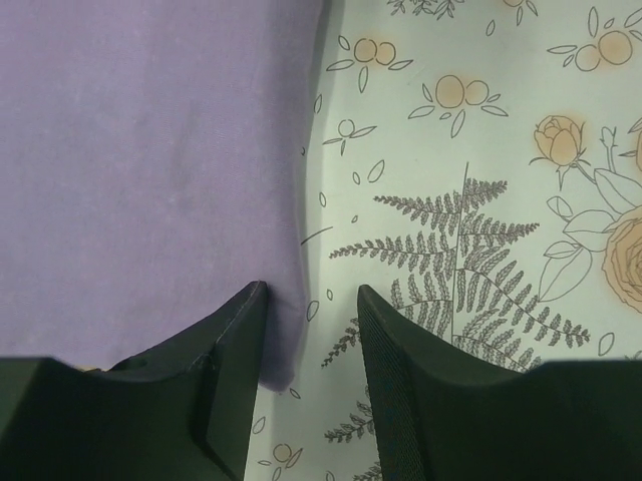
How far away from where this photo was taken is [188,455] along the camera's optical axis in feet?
0.21

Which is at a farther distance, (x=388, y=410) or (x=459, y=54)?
(x=459, y=54)

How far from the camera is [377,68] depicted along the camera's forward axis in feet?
0.50

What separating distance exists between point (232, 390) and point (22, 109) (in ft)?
0.50

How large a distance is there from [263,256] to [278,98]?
0.193 ft

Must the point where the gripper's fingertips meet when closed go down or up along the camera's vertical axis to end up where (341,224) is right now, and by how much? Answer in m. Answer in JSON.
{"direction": "up", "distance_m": 0.025}

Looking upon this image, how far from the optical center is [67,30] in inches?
6.10

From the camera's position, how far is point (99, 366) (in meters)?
0.15

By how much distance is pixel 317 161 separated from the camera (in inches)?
6.10

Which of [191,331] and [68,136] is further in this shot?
[68,136]

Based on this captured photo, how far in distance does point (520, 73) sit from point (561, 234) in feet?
0.20

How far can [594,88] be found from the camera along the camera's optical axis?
14.4 centimetres

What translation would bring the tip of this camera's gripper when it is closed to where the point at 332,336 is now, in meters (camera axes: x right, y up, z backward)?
(0.009, -0.018, -0.005)

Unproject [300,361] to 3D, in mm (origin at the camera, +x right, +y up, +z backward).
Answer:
(-5, -46, -156)

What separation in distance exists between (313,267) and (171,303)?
5.7 cm

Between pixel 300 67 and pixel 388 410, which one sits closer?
pixel 388 410

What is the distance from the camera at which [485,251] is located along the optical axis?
148mm

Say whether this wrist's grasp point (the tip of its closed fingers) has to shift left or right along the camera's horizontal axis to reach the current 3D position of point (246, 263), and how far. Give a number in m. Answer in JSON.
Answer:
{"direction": "left", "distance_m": 0.024}

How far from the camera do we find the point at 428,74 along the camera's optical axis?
0.493 feet

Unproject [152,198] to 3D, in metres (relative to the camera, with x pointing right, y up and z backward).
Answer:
(-0.062, 0.018, -0.152)

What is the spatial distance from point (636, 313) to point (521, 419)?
0.14 m

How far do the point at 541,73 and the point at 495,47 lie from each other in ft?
0.07

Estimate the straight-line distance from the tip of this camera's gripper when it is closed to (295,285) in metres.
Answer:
0.006

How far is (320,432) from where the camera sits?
15.5 cm

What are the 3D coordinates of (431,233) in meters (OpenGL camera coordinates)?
(0.045, 0.004, -0.150)
